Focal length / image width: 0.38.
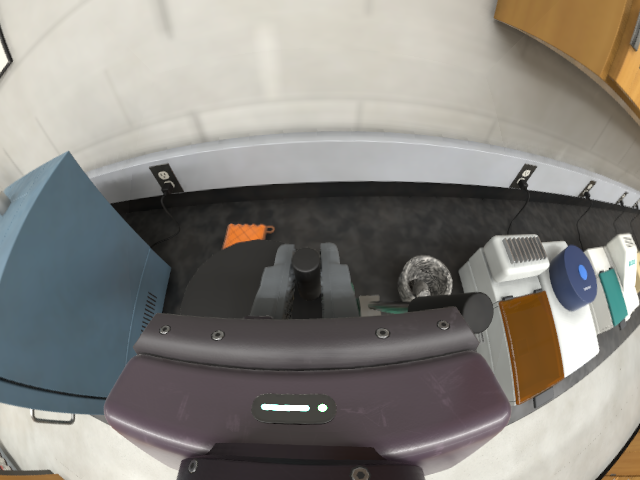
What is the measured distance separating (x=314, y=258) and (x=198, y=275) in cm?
10.8

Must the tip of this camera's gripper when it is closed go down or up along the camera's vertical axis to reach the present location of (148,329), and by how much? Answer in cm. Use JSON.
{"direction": "down", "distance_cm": 2.0}

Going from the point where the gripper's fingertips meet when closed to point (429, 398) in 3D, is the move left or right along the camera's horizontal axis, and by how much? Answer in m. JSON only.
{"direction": "right", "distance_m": 0.034}

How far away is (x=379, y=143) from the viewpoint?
0.558m

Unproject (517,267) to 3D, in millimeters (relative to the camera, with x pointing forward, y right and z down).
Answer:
(406, 427, 59)

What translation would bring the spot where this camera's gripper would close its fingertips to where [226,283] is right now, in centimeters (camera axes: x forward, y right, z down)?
(1.3, -6.4, 2.2)

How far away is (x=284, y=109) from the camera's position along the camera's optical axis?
0.517 meters

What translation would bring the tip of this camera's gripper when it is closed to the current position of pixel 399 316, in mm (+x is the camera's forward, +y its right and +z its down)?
(-89, 34, 14)

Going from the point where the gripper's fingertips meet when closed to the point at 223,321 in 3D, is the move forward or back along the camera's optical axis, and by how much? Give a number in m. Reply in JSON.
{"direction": "back", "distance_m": 0.090}

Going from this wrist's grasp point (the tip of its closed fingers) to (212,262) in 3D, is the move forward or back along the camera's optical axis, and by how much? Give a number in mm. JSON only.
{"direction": "forward", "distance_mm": 22}

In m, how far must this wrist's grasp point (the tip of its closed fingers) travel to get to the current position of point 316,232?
0.533

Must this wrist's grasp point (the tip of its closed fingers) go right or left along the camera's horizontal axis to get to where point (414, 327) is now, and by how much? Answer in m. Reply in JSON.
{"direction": "right", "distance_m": 0.037}

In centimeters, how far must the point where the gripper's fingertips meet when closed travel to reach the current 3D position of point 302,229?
54.1

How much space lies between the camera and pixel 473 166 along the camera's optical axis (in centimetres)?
60.8

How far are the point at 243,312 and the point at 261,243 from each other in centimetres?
5.8

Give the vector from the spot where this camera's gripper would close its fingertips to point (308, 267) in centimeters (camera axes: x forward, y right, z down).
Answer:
(-3.5, 0.2, 0.3)

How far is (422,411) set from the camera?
0.138 feet

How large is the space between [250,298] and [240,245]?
47mm

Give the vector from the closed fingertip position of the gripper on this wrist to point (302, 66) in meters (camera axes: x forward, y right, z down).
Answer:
(0.262, -0.029, -0.378)

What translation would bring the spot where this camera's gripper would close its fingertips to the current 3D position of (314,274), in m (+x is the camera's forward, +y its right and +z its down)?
(-0.031, 0.005, 0.008)
